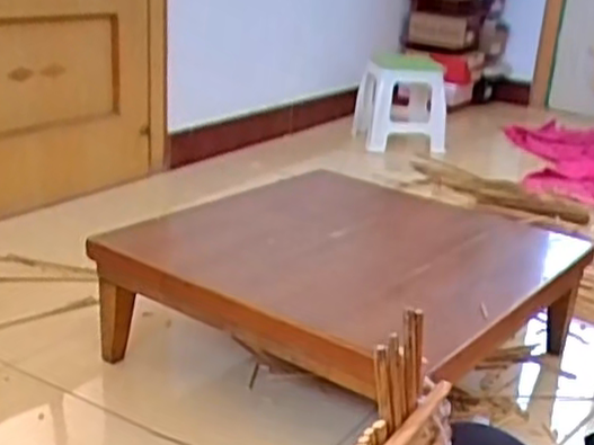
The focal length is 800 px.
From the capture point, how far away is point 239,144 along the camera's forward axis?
2757mm

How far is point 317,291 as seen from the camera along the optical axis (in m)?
1.34

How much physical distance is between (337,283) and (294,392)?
202 mm

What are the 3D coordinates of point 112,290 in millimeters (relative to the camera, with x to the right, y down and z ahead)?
(-303, 112, 1337)

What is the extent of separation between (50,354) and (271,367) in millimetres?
389

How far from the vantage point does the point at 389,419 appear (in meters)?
0.31

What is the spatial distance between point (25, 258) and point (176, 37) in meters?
1.11

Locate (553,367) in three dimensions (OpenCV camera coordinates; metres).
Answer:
(0.500, 0.283, 1.521)

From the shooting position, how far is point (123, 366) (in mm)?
1407

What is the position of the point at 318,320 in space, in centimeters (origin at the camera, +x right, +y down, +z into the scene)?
(3.5, 16.0, 129.8)

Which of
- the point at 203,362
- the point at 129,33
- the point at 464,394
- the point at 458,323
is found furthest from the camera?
the point at 129,33

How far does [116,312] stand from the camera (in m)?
1.34

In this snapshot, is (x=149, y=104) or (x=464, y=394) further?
(x=149, y=104)

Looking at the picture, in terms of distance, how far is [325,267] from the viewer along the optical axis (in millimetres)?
1443

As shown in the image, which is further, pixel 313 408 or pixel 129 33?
pixel 129 33

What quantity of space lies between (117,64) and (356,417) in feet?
3.35

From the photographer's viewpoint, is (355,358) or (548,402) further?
(548,402)

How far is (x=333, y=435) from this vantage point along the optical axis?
4.461ft

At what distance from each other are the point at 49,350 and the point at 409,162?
67.78 inches

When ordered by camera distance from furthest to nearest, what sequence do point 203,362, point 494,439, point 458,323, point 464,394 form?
point 203,362 → point 464,394 → point 458,323 → point 494,439

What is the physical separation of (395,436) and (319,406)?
3.508 feet

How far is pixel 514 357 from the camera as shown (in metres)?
1.53

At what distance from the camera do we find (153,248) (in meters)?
1.48
